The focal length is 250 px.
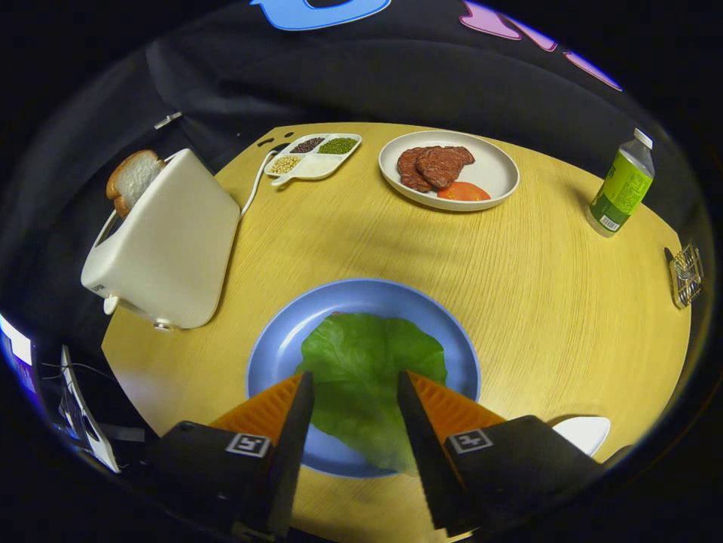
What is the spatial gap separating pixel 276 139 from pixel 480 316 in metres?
0.582

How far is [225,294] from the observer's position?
0.283 metres

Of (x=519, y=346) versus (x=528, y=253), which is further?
(x=528, y=253)

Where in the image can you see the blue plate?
(278,348)

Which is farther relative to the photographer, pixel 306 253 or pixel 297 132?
pixel 297 132

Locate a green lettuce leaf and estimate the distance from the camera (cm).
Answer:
[361, 369], 18.2 cm

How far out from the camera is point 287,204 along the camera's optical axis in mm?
344

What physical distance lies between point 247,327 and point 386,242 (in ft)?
0.640

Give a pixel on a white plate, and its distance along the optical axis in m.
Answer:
(493,169), 0.305 m

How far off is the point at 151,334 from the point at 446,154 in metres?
0.551

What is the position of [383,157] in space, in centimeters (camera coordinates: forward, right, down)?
(32.6, 3.3, -19.0)

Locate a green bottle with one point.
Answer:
(620, 192)

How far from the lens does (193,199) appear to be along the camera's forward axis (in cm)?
22.6

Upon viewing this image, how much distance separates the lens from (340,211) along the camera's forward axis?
1.037 feet

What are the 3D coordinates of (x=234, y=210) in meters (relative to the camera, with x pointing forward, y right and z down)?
(0.320, -0.186, -0.104)

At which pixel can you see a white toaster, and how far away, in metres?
(169,245), 0.190 metres

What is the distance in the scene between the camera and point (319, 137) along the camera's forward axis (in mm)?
413

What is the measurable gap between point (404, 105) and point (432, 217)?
35.1cm

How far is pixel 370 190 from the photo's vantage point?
1.073ft

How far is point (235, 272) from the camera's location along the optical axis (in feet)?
0.976

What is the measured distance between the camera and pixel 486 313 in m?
0.215
